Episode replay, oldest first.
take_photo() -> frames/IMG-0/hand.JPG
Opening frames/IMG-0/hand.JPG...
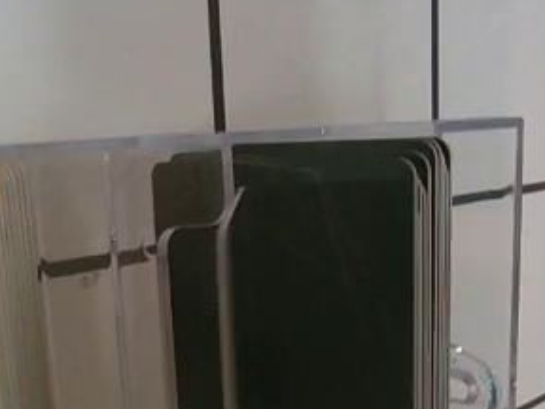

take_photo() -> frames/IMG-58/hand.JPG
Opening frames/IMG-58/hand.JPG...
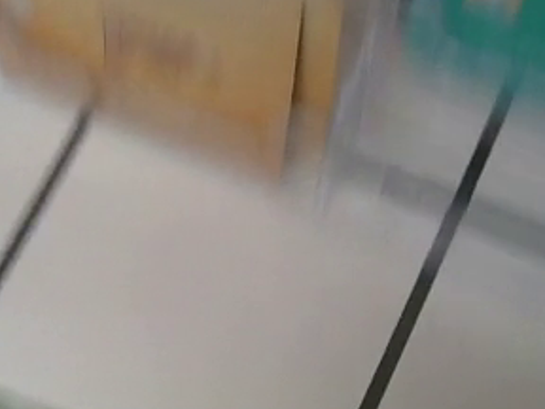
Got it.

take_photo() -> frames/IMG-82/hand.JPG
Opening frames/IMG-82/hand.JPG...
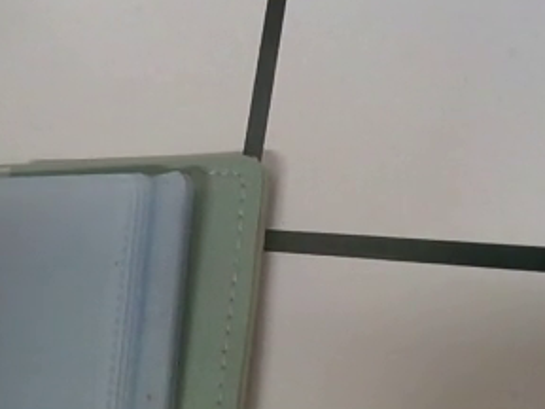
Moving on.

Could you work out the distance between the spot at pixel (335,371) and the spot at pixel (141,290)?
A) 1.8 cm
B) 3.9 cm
B) 3.9 cm

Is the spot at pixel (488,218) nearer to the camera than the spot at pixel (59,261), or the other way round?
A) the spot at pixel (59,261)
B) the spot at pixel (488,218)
B) the spot at pixel (488,218)

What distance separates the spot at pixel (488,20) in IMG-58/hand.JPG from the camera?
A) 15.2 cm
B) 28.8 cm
A) 15.2 cm

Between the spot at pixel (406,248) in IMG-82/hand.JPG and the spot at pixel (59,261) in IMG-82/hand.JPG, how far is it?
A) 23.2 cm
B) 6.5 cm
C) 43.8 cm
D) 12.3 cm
B) 6.5 cm

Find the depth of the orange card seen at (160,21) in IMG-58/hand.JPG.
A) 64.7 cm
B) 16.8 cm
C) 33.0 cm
B) 16.8 cm

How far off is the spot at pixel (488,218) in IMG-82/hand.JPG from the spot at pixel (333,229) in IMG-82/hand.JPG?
2.6 cm

